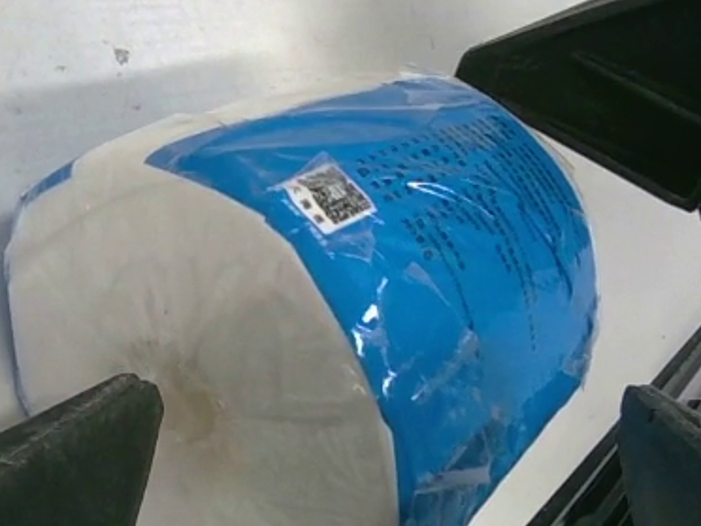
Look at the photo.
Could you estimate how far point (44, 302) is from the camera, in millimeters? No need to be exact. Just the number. 171
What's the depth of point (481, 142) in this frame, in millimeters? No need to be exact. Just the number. 181
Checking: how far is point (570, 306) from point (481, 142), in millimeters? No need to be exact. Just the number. 43
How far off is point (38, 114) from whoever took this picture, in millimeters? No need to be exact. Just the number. 212
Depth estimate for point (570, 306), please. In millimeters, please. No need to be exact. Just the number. 186
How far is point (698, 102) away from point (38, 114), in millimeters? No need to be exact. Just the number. 174
